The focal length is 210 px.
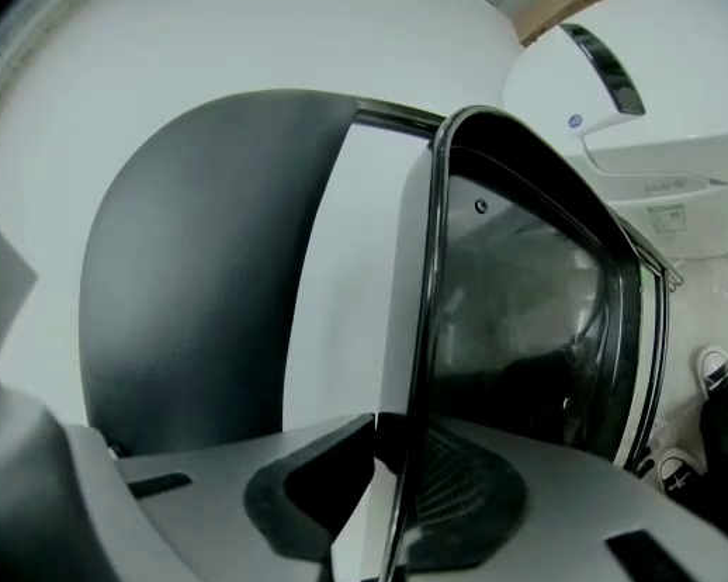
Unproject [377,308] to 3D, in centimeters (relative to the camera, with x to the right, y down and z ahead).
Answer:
(1.9, 2.6, 31.0)

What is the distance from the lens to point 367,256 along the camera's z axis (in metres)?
0.314

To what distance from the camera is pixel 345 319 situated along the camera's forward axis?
0.978ft

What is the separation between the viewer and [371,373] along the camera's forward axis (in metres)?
0.297

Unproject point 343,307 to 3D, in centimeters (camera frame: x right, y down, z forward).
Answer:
(-2.9, 2.3, 29.9)

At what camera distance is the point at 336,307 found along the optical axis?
0.297 m

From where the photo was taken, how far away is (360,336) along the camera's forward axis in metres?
0.300

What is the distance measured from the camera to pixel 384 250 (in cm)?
31.9

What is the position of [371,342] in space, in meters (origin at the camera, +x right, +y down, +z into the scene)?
(0.011, 0.075, 0.303)

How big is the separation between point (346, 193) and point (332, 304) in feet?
0.567

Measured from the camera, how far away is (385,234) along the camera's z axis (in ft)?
1.058

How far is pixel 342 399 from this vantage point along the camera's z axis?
28.2 centimetres

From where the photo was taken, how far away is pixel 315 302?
0.292 m
